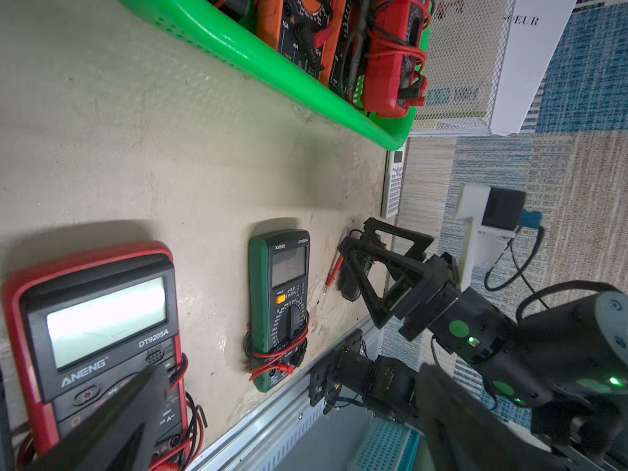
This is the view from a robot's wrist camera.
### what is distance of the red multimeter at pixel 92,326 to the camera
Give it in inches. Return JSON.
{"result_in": 5.6}

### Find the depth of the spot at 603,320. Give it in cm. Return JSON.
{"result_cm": 19.9}

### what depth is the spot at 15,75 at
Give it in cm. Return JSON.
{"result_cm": 12.0}

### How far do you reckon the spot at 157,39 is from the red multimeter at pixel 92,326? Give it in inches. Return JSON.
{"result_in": 7.1}

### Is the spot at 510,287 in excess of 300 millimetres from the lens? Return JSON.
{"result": true}

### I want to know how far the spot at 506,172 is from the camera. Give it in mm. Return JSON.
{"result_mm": 622}

